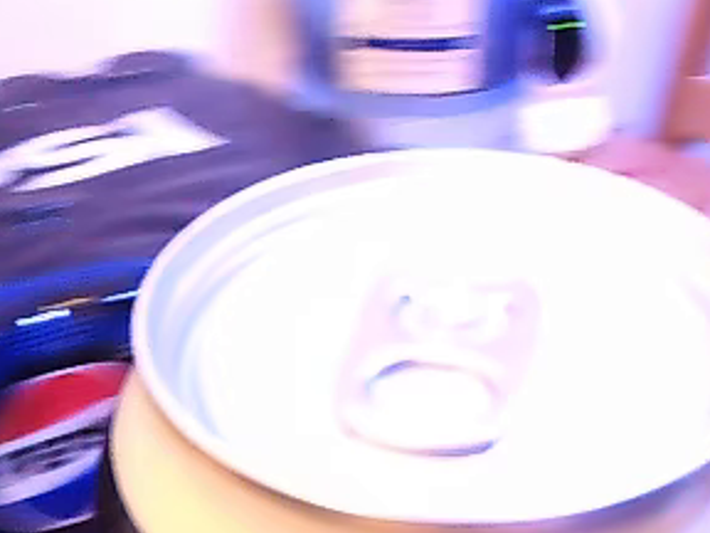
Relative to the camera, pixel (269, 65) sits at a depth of 71.5 cm.
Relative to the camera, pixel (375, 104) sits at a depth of 65.0 cm.
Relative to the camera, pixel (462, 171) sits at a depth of 11.3 cm.
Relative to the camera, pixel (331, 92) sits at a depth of 66.2 cm.
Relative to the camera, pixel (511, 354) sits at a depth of 9.1 cm.
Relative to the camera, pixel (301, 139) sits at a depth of 50.1 cm.
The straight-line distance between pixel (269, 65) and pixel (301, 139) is 22.7 cm.
